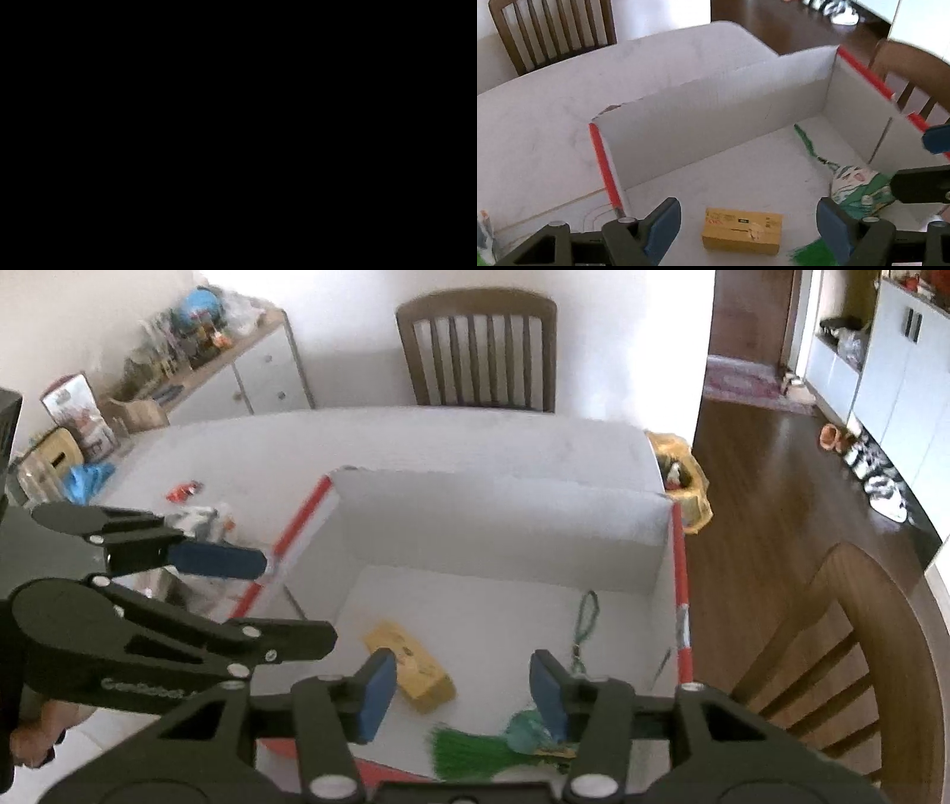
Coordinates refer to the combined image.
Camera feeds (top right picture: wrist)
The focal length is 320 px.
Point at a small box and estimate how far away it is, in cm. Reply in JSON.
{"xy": [741, 230], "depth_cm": 27.1}
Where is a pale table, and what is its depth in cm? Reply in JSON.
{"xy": [519, 134], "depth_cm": 37.0}
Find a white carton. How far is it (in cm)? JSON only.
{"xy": [718, 104], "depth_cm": 31.9}
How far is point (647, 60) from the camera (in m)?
0.489
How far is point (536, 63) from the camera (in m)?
0.985
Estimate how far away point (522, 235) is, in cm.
27.3
